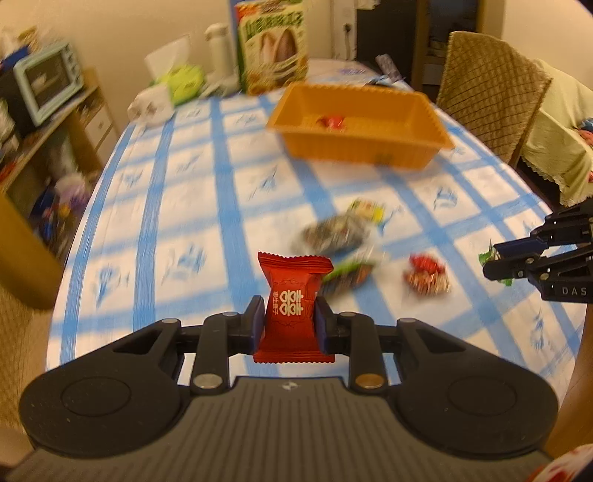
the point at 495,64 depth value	59.8 cm
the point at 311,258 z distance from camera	15.1 cm
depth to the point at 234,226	33.7 cm
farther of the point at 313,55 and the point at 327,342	the point at 313,55
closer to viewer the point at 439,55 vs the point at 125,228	the point at 125,228
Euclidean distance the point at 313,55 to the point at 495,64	88.0 cm
